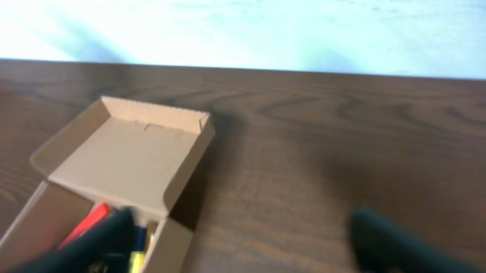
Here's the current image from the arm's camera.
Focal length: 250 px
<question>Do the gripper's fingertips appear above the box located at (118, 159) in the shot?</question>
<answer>No.</answer>
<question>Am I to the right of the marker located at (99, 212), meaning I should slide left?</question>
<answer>Yes.</answer>
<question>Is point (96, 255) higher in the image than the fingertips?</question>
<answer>No.</answer>
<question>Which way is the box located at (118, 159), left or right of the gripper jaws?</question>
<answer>I'm going with left.</answer>
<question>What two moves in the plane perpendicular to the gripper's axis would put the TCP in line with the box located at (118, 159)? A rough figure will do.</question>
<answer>The alignment correction needed for the box located at (118, 159) in the end effector's frame is 17 centimetres to the left and 10 centimetres down.</answer>
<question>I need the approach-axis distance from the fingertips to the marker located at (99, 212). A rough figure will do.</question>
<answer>20 centimetres or so.</answer>
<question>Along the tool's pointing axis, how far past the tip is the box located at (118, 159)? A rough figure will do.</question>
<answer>The box located at (118, 159): 22 centimetres.</answer>
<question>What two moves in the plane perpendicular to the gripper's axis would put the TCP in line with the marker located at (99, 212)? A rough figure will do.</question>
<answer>It's 20 centimetres to the left and 17 centimetres down.</answer>
